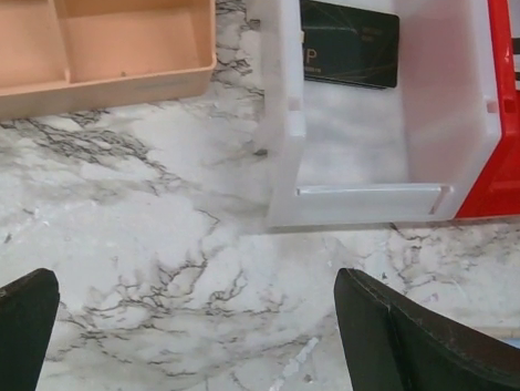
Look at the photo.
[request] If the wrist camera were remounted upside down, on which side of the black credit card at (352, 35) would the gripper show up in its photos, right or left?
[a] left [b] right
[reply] b
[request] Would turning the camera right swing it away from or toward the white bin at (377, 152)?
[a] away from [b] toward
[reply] b
